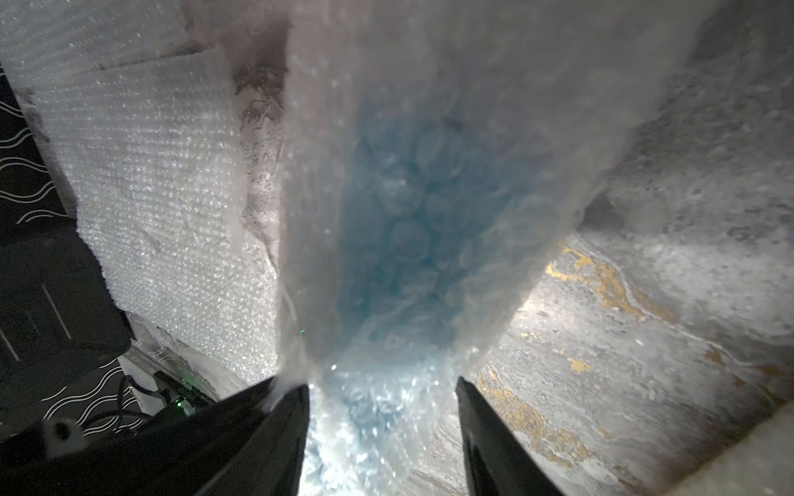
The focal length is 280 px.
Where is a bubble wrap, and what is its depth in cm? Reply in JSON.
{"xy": [142, 125], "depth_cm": 24.5}
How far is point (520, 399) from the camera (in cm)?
16.3
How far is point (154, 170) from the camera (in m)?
0.258
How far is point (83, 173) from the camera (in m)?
0.342
